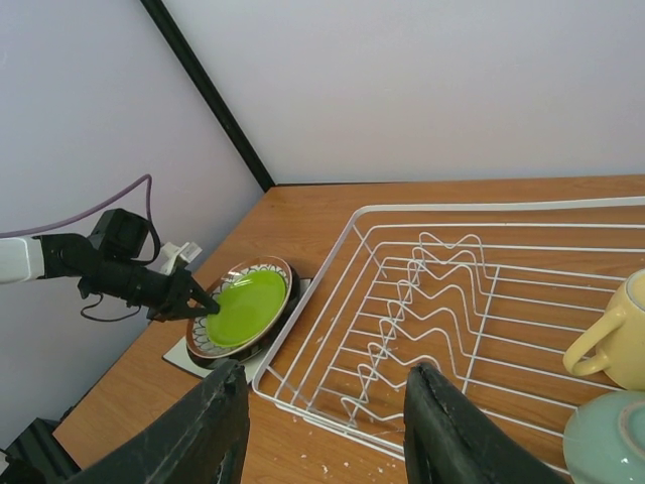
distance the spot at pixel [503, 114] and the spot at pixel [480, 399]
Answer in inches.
Roughly 16.6 in.
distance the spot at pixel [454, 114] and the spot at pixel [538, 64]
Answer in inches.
Roughly 5.8 in.
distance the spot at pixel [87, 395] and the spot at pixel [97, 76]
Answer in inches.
Roughly 24.7 in.
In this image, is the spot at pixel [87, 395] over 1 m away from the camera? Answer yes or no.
no
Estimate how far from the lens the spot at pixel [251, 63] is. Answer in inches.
Roughly 32.2 in.
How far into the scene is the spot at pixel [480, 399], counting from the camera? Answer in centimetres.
Roughly 42.7 cm.
